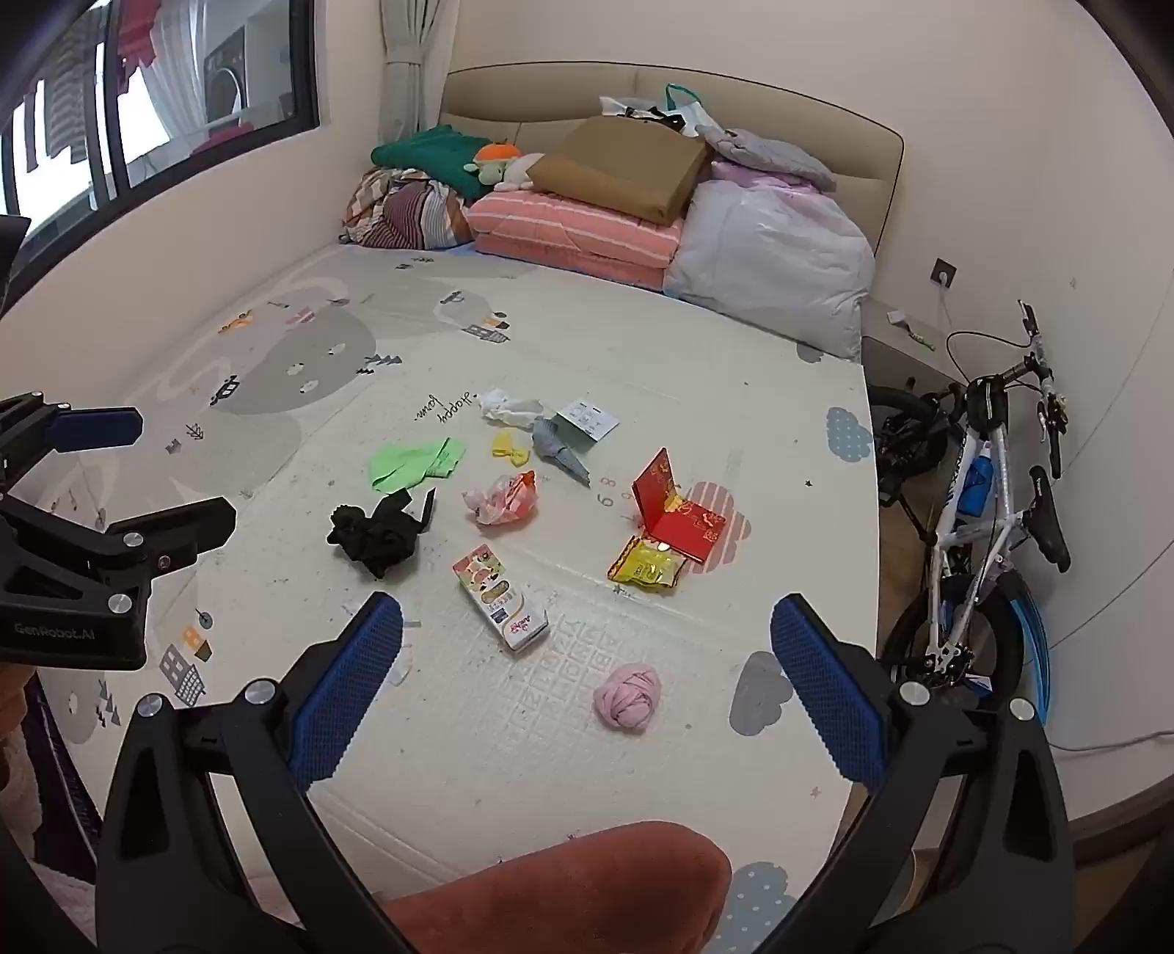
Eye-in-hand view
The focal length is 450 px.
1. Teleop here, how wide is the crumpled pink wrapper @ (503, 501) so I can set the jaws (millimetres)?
56mm
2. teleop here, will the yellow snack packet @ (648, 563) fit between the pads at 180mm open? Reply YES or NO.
YES
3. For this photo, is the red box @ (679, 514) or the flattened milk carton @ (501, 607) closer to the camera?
the flattened milk carton
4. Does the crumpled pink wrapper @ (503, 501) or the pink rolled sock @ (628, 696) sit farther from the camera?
the crumpled pink wrapper
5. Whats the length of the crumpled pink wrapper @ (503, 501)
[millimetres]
85mm
